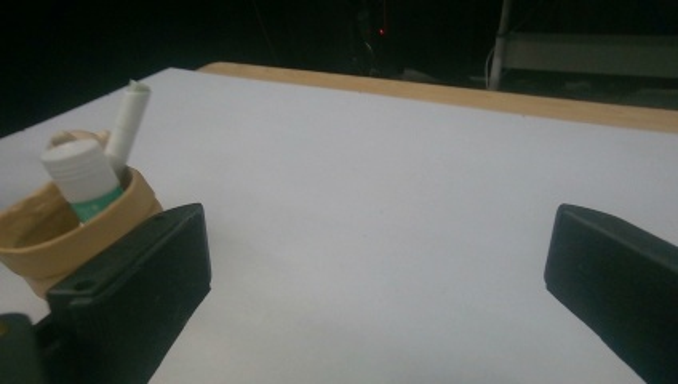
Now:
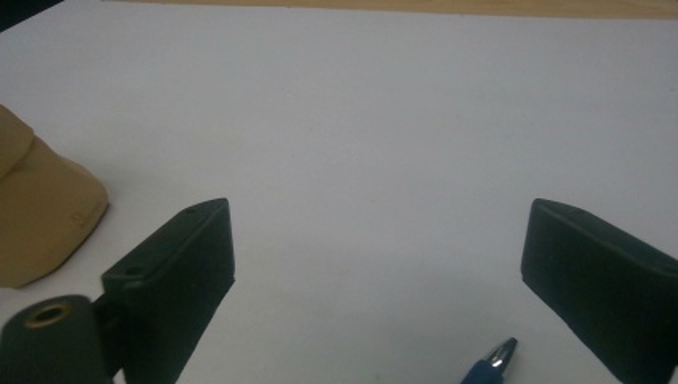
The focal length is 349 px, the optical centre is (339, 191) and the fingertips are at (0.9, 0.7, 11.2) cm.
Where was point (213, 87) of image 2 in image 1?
[289, 159]
